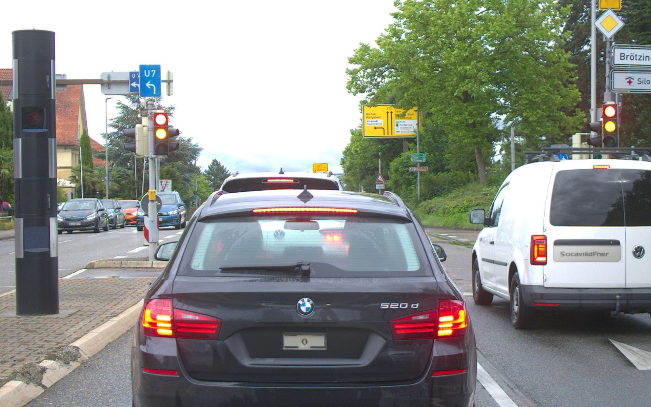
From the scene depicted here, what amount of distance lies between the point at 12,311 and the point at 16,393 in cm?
535

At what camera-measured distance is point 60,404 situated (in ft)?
26.2

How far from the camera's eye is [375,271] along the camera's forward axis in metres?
5.54

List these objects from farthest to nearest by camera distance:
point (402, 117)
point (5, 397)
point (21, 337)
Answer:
point (402, 117) > point (21, 337) > point (5, 397)

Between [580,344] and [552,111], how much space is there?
4376cm

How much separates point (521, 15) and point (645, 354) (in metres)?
43.5

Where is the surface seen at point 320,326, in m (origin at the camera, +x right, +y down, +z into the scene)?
(-0.01, 0.59, 5.42)

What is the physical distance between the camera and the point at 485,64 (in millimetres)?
51639

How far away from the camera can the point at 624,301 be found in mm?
11553

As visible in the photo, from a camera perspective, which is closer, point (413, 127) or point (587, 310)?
point (587, 310)

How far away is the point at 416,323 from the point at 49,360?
483 cm

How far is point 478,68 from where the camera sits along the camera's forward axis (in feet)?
169

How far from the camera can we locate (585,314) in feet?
40.3

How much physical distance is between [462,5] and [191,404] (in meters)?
50.4

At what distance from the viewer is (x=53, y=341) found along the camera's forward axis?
34.5 feet

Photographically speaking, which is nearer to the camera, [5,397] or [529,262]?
[5,397]

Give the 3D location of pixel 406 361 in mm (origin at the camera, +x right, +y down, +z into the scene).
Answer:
(385, 746, 5402)

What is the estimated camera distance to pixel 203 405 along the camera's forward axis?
5.50 metres

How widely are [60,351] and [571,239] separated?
5.15 m

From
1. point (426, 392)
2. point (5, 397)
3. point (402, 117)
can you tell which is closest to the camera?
point (426, 392)

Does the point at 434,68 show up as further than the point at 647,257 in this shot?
Yes

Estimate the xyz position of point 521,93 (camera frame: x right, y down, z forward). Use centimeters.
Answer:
(933, -493, 5455)

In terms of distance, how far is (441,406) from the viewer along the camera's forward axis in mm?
5439
